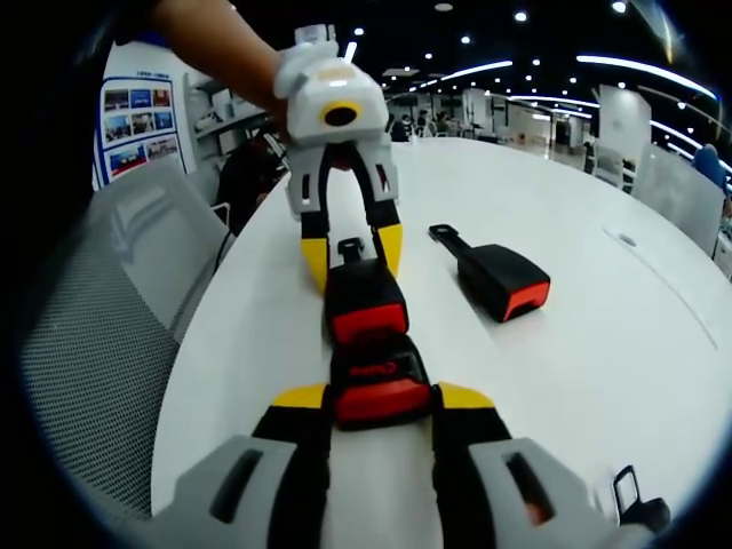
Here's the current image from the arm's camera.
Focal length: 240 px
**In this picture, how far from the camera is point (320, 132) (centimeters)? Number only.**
15.1

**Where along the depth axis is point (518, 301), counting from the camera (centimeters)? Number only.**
14.3

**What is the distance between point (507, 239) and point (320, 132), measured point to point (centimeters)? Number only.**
22.6

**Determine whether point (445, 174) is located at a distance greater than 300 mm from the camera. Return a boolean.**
True

